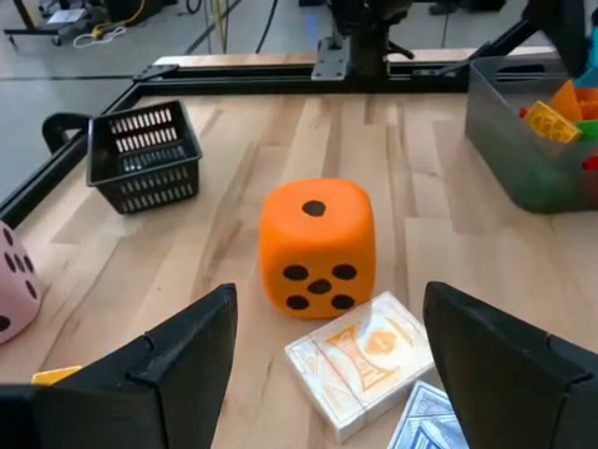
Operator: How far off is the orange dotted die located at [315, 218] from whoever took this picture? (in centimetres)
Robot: Roughly 27.8 cm.
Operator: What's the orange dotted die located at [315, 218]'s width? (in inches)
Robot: Roughly 3.1 in.
